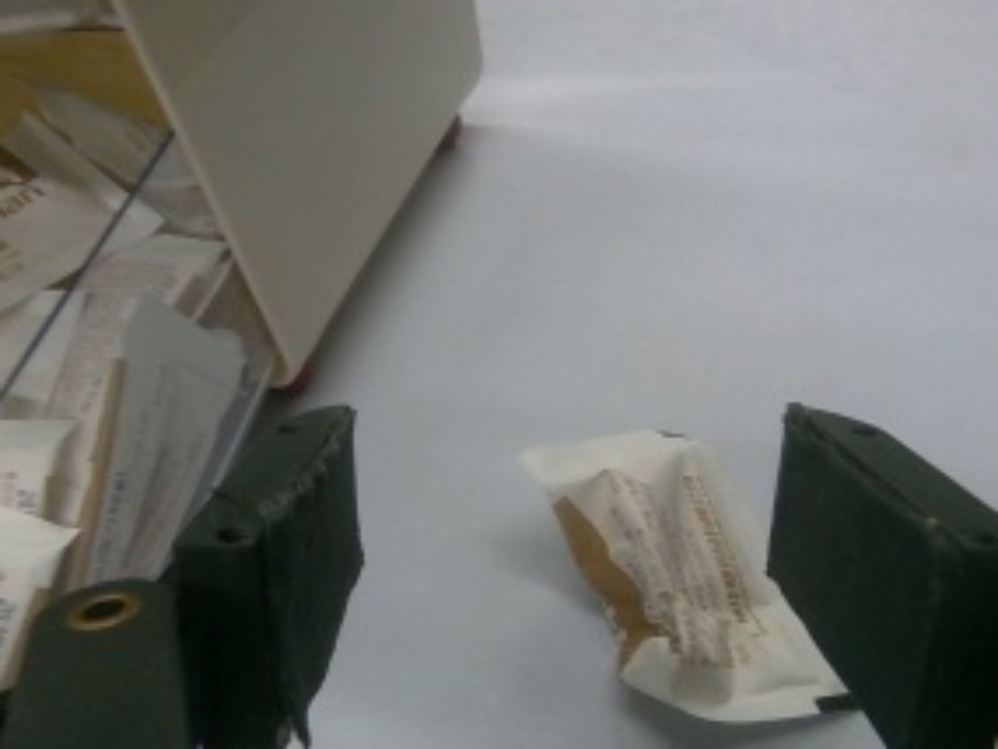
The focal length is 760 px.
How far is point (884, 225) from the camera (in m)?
0.219
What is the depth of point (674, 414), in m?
0.184
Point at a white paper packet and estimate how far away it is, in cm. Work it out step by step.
Position in the image: (723, 656)
Opposite edges: (607, 438), (750, 718)
Span in pixels = √((750 − 607)² + (718 − 438)²) = 314 px
True span ≈ 5.8 cm
Distance from the camera = focal length × true span ÷ span in pixels = 760 × 5.8 ÷ 314 = 14.0 cm
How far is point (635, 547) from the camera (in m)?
0.140
